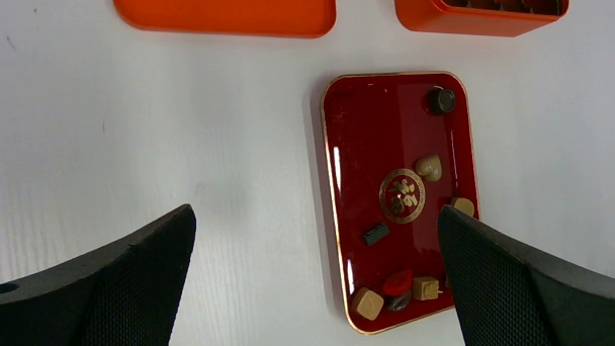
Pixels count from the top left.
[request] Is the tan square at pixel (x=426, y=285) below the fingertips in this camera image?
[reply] yes
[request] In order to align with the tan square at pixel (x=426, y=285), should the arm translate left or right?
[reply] right
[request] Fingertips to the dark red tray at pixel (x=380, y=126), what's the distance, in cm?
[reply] 25.4 centimetres
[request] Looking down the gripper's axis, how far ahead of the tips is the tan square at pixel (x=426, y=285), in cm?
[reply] 7.8 centimetres
